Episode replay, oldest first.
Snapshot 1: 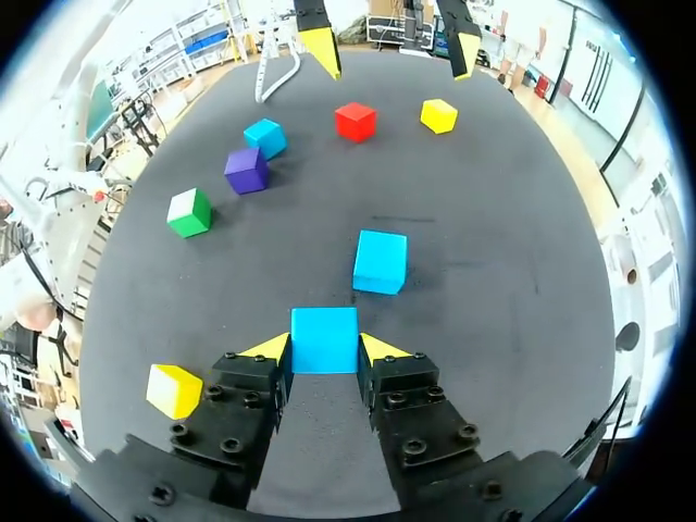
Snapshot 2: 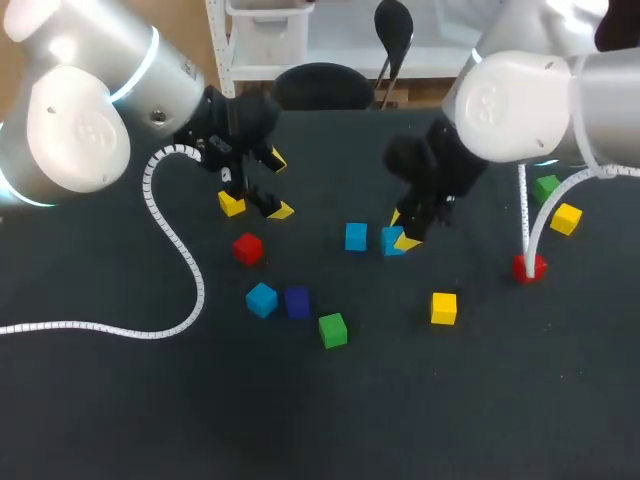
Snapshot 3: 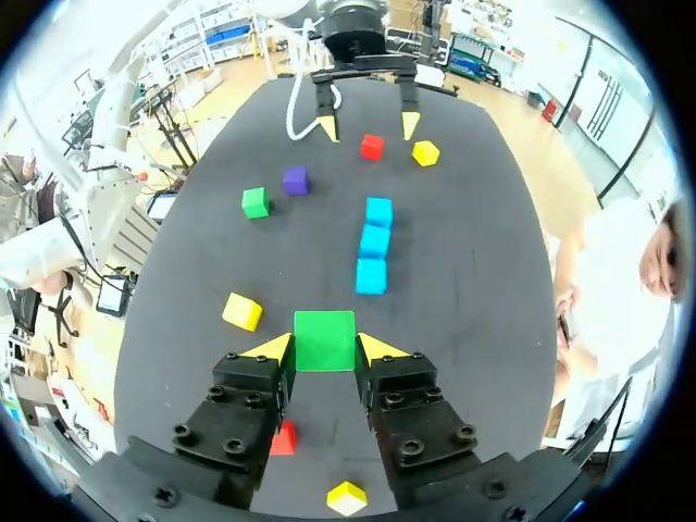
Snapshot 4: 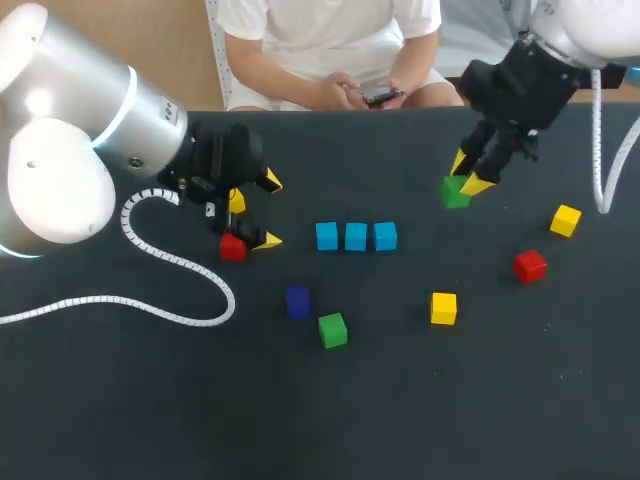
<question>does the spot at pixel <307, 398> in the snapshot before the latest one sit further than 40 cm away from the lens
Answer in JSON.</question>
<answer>{"estimate": false}</answer>
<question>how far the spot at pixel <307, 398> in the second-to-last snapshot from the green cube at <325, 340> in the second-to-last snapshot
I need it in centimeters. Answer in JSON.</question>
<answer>{"estimate_cm": 16.2}</answer>
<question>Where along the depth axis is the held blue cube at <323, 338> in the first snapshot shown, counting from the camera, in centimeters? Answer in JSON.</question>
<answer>{"estimate_cm": 9.4}</answer>
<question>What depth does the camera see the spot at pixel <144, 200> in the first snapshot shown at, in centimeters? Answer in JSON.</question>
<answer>{"estimate_cm": 22.0}</answer>
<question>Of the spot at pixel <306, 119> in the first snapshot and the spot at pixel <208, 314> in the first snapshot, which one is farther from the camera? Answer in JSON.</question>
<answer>{"estimate": "spot at pixel <306, 119> in the first snapshot"}</answer>
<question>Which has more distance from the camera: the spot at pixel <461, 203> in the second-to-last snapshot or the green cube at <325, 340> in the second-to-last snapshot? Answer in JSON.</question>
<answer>{"estimate": "spot at pixel <461, 203> in the second-to-last snapshot"}</answer>
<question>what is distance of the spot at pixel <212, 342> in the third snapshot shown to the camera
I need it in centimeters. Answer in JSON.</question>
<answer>{"estimate_cm": 23.7}</answer>
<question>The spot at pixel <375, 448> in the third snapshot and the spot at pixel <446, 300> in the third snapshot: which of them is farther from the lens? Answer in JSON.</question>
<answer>{"estimate": "spot at pixel <446, 300> in the third snapshot"}</answer>
